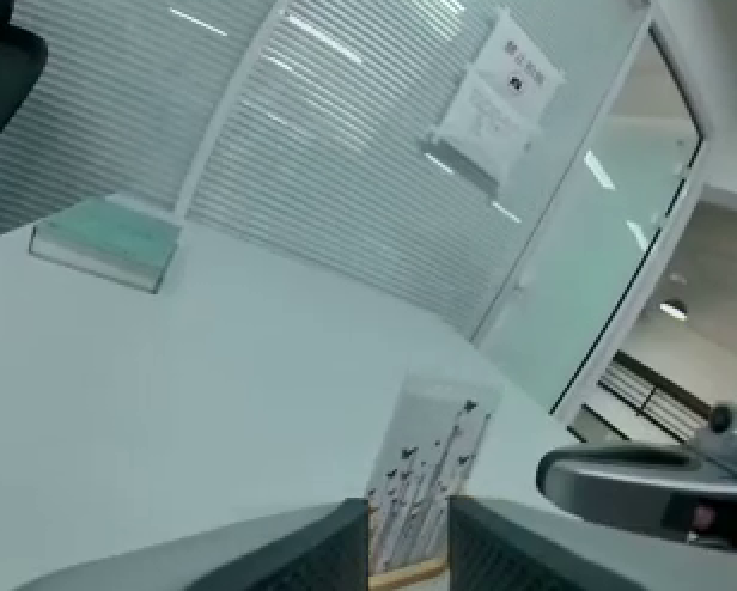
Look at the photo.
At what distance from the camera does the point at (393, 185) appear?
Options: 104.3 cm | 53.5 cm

104.3 cm

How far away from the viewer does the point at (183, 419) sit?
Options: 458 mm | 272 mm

272 mm

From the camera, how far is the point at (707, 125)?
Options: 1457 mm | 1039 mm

1457 mm

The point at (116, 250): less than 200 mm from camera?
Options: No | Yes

No

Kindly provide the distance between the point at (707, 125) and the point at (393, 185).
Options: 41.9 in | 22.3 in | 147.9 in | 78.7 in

78.7 in

